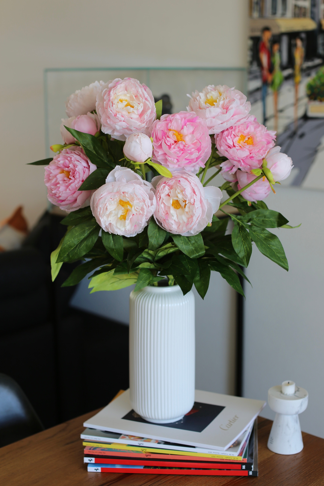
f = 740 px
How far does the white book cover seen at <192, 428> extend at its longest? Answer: 0.29m end to end.
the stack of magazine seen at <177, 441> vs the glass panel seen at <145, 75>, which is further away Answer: The glass panel is further.
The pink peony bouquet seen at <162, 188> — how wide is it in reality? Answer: About 0.38m across.
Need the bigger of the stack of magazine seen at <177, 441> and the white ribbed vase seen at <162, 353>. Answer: Going with the stack of magazine.
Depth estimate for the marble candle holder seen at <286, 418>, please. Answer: Around 1.26m.
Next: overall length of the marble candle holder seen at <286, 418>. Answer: close to 0.13m
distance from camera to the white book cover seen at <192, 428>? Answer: I'd say 1.25m.
